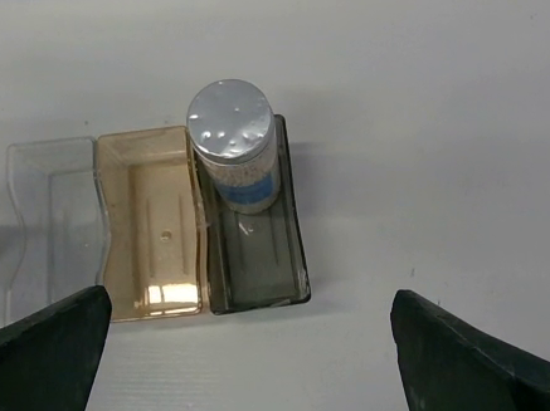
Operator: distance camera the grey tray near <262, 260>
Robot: 0.455 meters.
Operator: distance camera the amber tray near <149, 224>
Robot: 0.468 meters.
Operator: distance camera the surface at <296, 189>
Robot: 0.473 meters.
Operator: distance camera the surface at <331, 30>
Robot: 0.511 meters.
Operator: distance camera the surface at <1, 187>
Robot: 0.482 meters.
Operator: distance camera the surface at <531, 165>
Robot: 0.470 meters.
